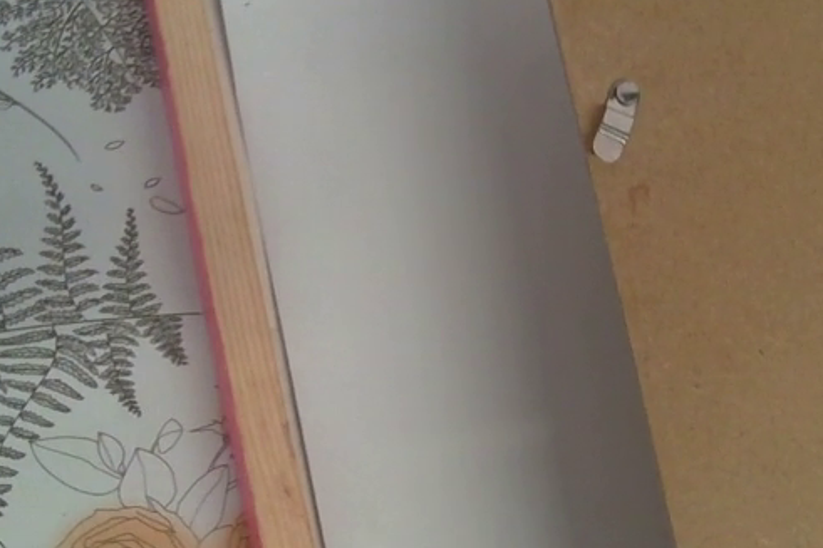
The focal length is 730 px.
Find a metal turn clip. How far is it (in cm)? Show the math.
Pixel: (621, 114)
Opposite edges: (604, 159), (630, 81)
Size in pixels = √((630 - 604)² + (159 - 81)²) = 82 px
True size ≈ 2.1 cm
Distance = focal length · true size / size in pixels = 730 · 2.1 / 82 = 18.7 cm
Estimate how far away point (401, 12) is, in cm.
26.6
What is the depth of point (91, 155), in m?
0.21
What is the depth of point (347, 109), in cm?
25.0
